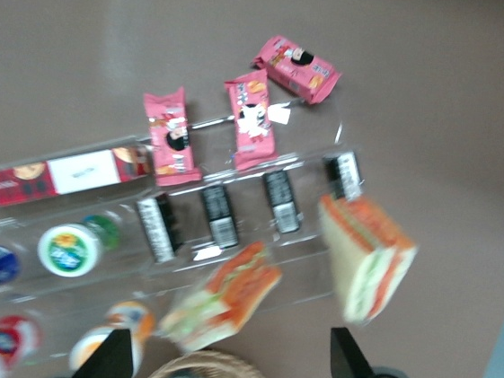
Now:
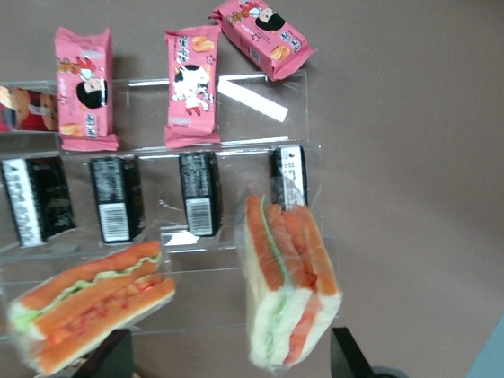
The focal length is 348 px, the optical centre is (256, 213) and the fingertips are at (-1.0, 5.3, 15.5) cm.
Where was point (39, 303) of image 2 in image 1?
[215, 290]
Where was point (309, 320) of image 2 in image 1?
[390, 273]
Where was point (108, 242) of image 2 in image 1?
[222, 249]
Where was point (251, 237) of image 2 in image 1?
[336, 223]
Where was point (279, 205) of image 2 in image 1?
[344, 198]
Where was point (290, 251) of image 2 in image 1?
[370, 227]
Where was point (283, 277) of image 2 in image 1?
[373, 244]
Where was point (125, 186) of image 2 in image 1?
[228, 204]
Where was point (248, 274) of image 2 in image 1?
[340, 249]
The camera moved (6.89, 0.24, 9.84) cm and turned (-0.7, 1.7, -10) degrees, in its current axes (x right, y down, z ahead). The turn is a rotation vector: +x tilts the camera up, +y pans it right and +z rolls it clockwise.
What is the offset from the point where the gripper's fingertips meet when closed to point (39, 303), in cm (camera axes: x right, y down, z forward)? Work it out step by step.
In image 1: (215, 290)
Lens distortion: small
Corrected for the turn = (215, 290) rotated by (0.7, -1.7, 10) degrees = (192, 277)
Shift in x = 192 - 39 = 153 px
Pixels from centre = 192 - 256 = -64 px
Depth = (focal length * move right - pixels from centre * move ahead) / shift = (348 * 6.89 - (-64) * 9.84) / 153 = (2397.72 - (-629.76)) / 153 = 3027.48 / 153 = 19.8 cm
Right of the camera ≈ -12.5 cm
Down from the camera ≈ 5.2 cm
Offset = (right, down, depth) - fingertips = (-12.5, 5.2, 19.8) - (-1.0, 5.3, 15.5) = (-11.5, -0.1, 4.3) cm
Between the fingers? no
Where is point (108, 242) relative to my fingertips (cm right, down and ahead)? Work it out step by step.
In image 1: (222, 249)
Lens distortion: small
Corrected for the turn = (222, 249) rotated by (0.7, -1.7, 10) degrees = (206, 237)
Shift in x = 206 - 108 = 98 px
Pixels from centre = 206 - 256 = -50 px
Depth = (focal length * move right - pixels from centre * move ahead) / shift = (348 * 6.89 - (-50) * 9.84) / 98 = (2397.72 - (-492)) / 98 = 2889.72 / 98 = 29.5 cm
Right of the camera ≈ -12.7 cm
Down from the camera ≈ 2.5 cm
Offset = (right, down, depth) - fingertips = (-12.7, 2.5, 29.5) - (-1.0, 5.3, 15.5) = (-11.7, -2.8, 14.0) cm
Between the fingers? no
